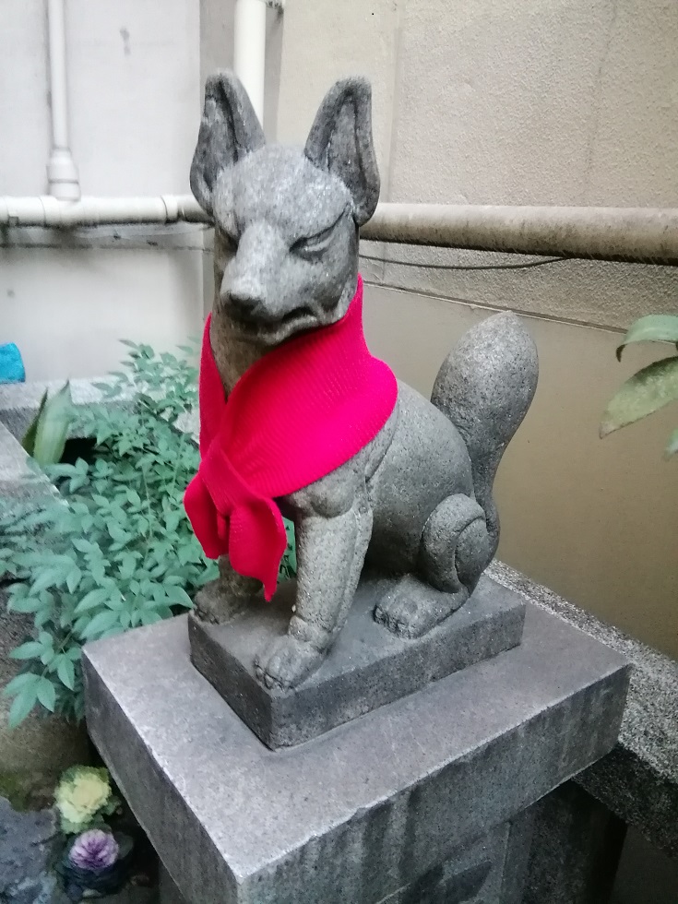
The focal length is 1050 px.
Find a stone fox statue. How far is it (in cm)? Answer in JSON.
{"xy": [408, 436], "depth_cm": 97.0}
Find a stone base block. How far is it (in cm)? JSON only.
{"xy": [349, 660], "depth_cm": 97.3}
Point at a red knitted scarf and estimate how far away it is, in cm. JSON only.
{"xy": [281, 436], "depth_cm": 89.2}
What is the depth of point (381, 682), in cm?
99.5
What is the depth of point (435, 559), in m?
1.013
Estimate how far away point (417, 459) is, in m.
0.972
